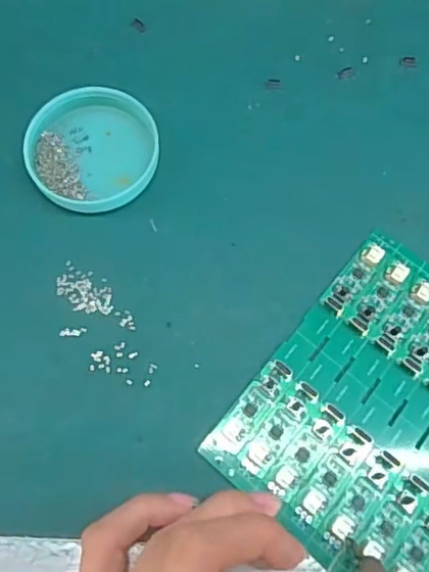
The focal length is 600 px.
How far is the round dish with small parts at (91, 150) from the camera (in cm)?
30.5
